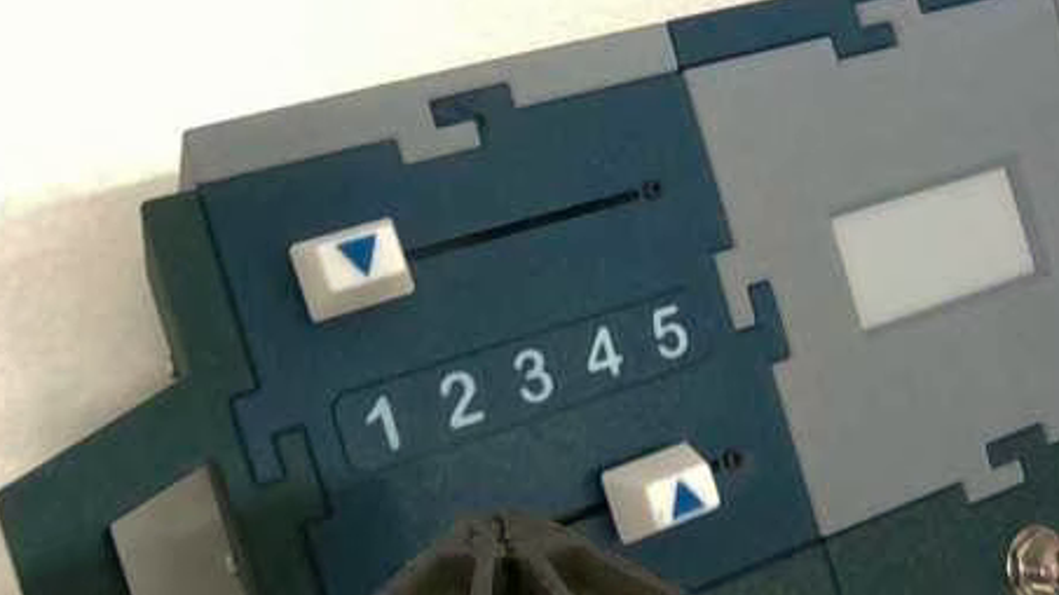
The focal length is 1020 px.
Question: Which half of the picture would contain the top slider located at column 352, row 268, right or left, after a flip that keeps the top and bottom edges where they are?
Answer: Right

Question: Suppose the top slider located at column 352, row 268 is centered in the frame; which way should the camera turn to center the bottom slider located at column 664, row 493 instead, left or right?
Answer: Right

